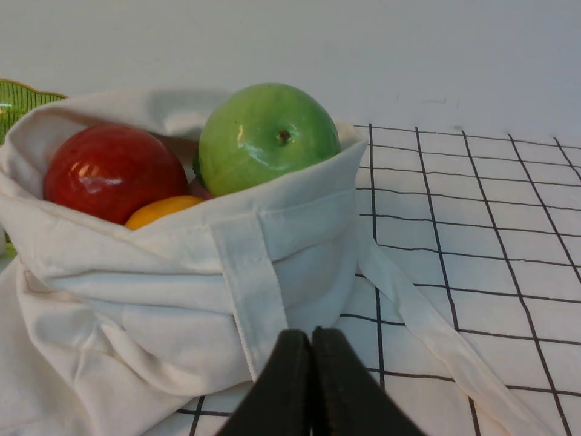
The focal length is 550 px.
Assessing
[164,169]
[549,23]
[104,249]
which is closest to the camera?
[104,249]

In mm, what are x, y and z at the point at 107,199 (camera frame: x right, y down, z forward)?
(-101, -10, 301)

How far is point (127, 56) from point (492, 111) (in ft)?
1.248

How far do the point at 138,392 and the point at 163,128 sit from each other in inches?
6.46

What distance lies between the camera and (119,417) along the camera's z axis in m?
0.258

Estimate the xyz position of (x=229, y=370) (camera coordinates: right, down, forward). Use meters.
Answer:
(-0.030, 0.074, 0.266)

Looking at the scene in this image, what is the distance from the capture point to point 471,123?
591 millimetres

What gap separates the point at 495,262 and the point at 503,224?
0.180ft

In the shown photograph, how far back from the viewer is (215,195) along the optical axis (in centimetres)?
32.4

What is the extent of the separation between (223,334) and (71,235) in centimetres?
9.0

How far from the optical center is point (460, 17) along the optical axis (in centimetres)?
52.0

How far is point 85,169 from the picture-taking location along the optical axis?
302 mm

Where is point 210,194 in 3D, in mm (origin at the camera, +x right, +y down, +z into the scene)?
(-48, -15, 333)

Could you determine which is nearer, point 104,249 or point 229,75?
point 104,249

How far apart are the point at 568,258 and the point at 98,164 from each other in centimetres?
35.2

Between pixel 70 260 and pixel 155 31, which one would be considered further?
pixel 155 31

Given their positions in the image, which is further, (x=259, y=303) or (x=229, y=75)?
(x=229, y=75)

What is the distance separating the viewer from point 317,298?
329 mm

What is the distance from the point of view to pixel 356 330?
1.126 feet

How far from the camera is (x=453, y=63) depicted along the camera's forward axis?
0.549 m

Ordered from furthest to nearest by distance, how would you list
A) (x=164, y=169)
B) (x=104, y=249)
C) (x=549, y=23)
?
(x=549, y=23) > (x=164, y=169) > (x=104, y=249)

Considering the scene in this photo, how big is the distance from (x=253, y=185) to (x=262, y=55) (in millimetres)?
285

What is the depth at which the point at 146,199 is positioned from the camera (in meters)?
0.312
